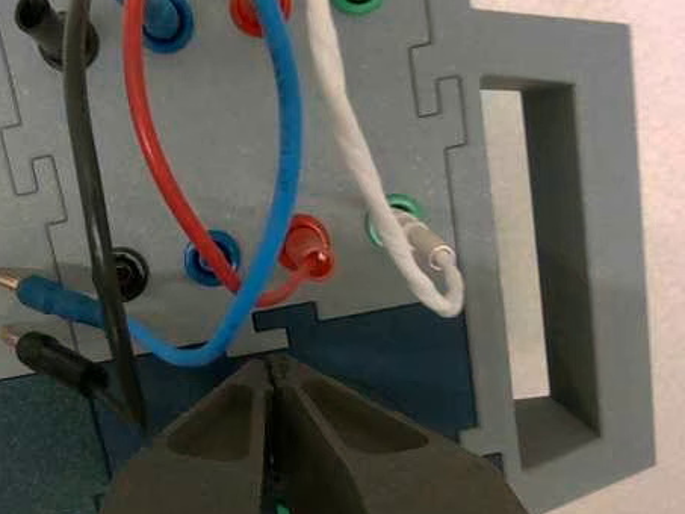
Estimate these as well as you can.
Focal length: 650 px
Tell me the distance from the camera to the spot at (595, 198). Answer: 17.0 centimetres
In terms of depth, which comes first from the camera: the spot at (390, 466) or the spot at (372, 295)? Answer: the spot at (390, 466)
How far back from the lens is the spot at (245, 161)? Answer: 15.3 centimetres
